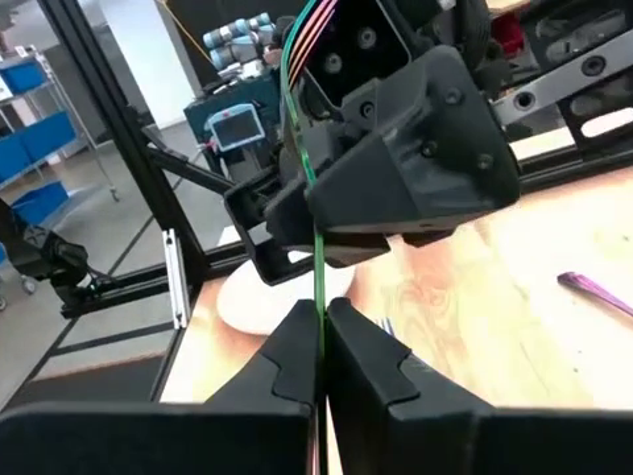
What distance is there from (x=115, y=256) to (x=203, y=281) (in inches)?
109.91

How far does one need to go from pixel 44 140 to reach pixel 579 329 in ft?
14.712

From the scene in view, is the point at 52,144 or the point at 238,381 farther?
the point at 52,144

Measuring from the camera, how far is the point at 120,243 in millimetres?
3323

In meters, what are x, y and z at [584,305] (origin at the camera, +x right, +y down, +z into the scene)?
(0.252, 0.064, 0.423)

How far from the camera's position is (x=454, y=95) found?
0.142 m

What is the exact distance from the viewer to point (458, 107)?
0.468 feet

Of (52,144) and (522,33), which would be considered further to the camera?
(52,144)

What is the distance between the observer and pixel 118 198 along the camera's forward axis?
4.443 metres

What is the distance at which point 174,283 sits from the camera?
0.624m

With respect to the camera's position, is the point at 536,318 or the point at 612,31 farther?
the point at 536,318

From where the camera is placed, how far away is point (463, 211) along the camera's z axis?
14.5cm

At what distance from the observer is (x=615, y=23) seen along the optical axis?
138mm

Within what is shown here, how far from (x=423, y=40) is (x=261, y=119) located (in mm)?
2625

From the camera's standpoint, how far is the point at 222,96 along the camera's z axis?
8.649 ft

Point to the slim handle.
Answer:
[315, 297]

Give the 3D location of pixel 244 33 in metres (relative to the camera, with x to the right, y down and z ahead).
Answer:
(-0.446, -1.249, 2.587)

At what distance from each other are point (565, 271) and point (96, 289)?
28.34 inches
